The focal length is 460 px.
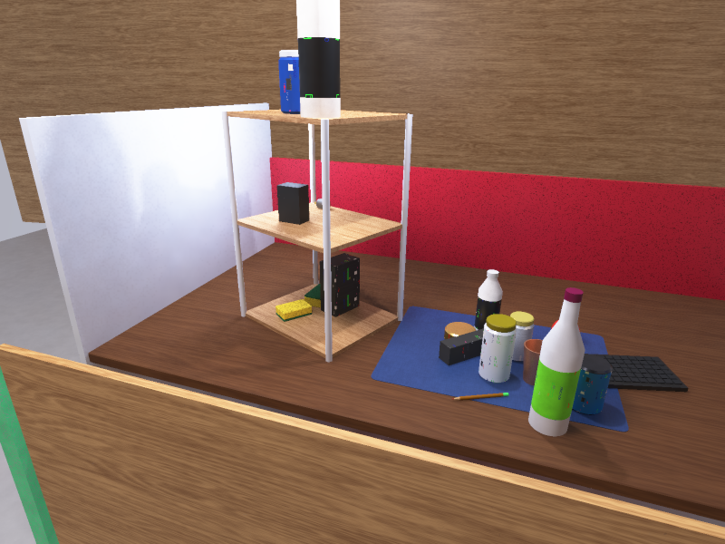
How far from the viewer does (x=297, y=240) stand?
3.674 ft

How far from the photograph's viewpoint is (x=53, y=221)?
3.458 feet

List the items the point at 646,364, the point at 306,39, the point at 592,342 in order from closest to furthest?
1. the point at 306,39
2. the point at 646,364
3. the point at 592,342

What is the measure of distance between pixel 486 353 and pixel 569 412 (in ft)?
0.717

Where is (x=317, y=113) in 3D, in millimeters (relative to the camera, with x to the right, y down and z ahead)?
(-96, -338, 990)

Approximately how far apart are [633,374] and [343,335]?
2.355ft

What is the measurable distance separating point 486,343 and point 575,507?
0.450 meters

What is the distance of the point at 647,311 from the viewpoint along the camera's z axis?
4.750 feet

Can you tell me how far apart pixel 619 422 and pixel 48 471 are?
1.292 meters

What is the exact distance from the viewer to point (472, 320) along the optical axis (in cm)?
137.6

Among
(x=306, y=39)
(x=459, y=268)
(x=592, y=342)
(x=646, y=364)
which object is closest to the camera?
(x=306, y=39)

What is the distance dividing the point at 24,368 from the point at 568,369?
1101 mm

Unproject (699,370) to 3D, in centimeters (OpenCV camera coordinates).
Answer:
(83.5, 24.4, 114.9)

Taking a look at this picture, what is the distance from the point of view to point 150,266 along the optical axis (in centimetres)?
135.6

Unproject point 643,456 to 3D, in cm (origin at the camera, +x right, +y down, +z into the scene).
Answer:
(53.3, 35.0, 87.8)

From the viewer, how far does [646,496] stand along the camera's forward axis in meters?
0.810

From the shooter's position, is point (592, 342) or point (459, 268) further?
point (459, 268)

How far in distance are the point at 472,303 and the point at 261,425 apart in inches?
34.80

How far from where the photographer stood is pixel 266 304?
143.5cm

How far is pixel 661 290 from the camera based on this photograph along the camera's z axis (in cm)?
158.3

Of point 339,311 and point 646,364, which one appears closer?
point 646,364

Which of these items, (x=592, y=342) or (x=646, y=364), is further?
(x=592, y=342)

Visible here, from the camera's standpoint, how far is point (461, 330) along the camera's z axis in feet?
4.092
